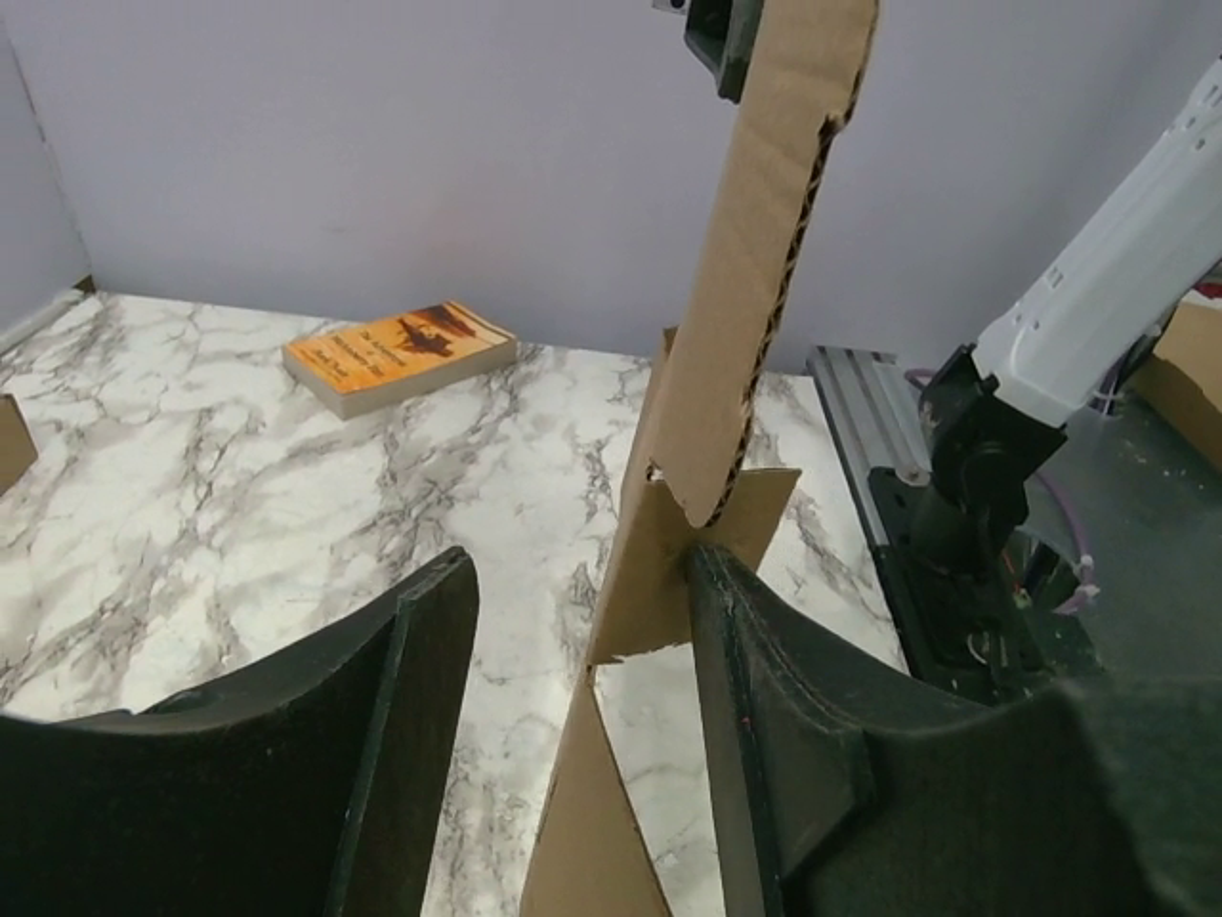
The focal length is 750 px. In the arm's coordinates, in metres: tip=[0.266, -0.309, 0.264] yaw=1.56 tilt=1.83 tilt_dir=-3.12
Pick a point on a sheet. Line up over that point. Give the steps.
Sheet: at (659, 612)
Where the gripper would land: below the image
Gap right in the image ~ 0.017 m
Gap up in the image ~ 0.000 m
Image right, in the arm's axes = (cos(yaw), sin(yaw)) = (cos(1.56), sin(1.56)) = (0.011, 1.000)
Image up, in the arm's axes = (-sin(yaw), cos(yaw)) = (-1.000, 0.011)
Move = gap right * image right + gap up * image up = 0.017 * (0.011, 1.000) + 0.000 * (-1.000, 0.011) = (0.000, 0.017) m
New position = tip + move = (0.266, -0.309) + (0.000, 0.017) = (0.266, -0.292) m
Distance to move = sqrt(0.000**2 + 0.017**2) = 0.017 m
Lined up already (within 0.02 m)? 0.017 < 0.02, so yes
